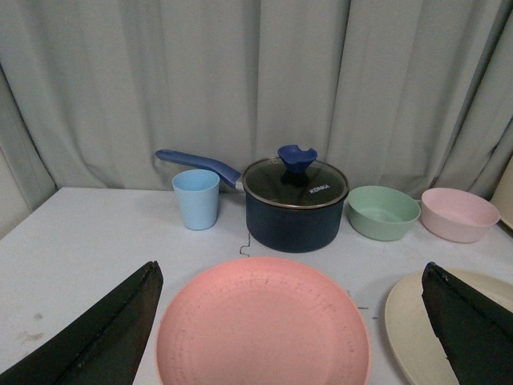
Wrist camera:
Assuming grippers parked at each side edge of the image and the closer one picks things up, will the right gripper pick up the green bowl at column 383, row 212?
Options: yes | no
yes

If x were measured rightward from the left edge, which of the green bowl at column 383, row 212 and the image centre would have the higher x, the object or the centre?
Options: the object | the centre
the object

